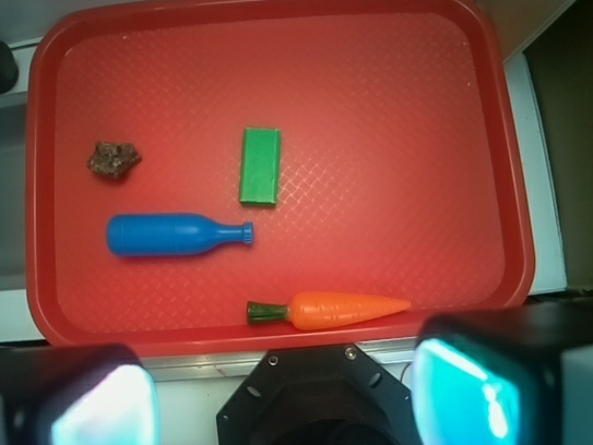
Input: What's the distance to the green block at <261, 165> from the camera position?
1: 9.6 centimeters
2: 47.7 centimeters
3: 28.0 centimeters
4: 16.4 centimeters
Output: 3
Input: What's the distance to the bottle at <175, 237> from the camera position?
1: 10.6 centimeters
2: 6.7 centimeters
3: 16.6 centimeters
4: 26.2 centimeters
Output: 4
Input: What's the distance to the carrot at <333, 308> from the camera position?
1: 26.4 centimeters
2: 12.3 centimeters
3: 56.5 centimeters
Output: 1
